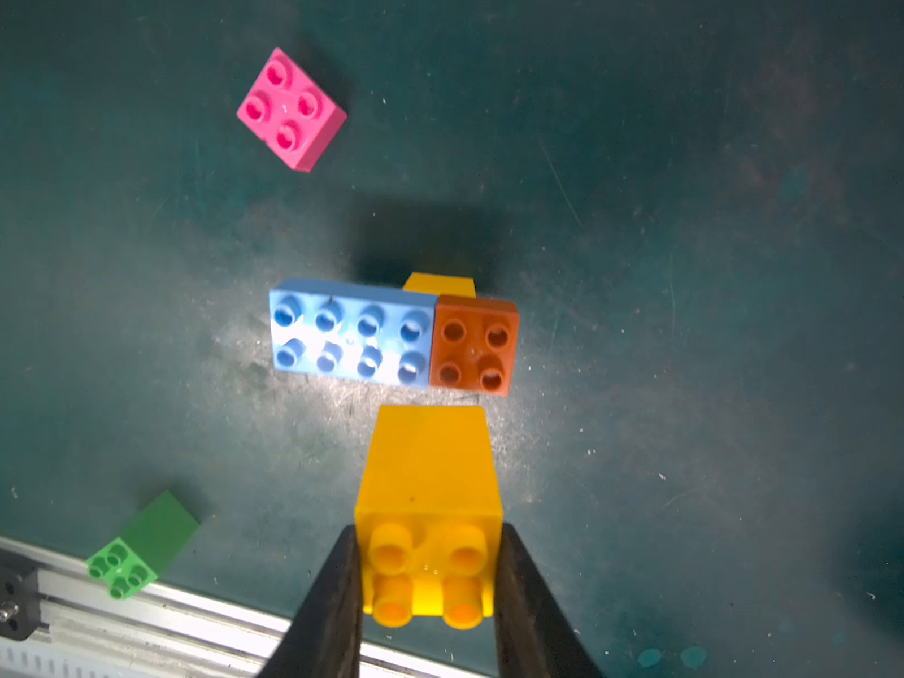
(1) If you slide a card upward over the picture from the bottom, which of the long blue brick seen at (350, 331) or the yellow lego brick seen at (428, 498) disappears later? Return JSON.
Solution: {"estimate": "the long blue brick"}
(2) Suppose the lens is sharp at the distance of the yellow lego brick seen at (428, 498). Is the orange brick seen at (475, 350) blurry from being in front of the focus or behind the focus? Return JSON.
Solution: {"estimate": "behind the focus"}
